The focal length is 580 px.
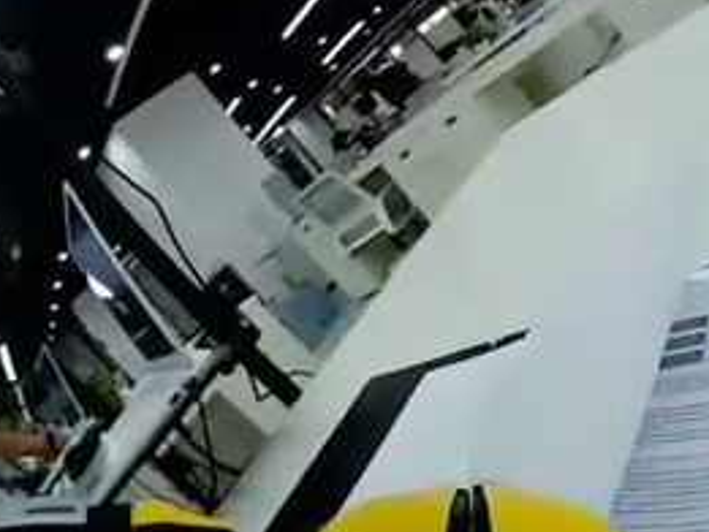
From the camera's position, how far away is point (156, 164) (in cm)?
463.6

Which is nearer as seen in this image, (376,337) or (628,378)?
(628,378)

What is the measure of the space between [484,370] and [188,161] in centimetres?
465.6

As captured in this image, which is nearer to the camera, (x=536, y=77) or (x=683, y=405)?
(x=683, y=405)

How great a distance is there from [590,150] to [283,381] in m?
0.51

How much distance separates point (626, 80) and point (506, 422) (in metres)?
0.67

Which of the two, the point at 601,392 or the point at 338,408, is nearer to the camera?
the point at 601,392

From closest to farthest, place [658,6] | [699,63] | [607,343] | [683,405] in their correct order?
[683,405] → [607,343] → [699,63] → [658,6]

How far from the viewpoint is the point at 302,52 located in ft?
18.46

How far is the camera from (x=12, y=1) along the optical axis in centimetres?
280.4

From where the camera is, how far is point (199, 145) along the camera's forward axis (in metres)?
4.80

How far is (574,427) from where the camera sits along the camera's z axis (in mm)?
276

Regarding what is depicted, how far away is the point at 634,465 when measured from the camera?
0.22 meters

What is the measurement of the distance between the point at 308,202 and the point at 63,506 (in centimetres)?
345.6

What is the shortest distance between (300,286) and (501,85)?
7.285ft

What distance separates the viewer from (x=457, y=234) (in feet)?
2.58

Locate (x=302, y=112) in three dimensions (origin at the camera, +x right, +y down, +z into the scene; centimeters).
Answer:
(-54.2, -151.6, 559.7)

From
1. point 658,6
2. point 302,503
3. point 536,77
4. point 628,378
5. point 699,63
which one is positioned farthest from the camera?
point 536,77

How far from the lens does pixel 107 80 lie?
427.7cm

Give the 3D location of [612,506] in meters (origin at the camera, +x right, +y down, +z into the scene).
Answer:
(0.105, 0.104, 0.210)

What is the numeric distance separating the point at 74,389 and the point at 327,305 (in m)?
2.84

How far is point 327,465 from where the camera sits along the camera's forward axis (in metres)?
0.50

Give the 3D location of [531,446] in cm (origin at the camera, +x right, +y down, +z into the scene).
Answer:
(9.4, 10.0, 29.4)
